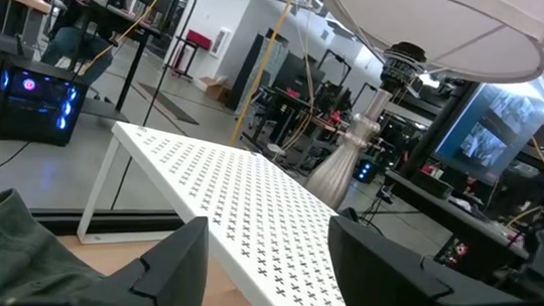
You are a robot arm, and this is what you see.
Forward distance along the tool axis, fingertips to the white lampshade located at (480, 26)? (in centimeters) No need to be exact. 22 cm
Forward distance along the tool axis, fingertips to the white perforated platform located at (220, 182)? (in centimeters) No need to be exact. 17 cm
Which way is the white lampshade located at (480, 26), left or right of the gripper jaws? right
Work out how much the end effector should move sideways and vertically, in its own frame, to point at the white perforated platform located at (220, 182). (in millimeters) left: 26 mm, then down: 52 mm
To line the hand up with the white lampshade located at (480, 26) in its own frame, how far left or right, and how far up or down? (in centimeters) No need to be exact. right: 21 cm, then up: 8 cm
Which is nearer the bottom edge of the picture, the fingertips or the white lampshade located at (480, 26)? the fingertips
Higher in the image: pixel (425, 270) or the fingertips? the fingertips
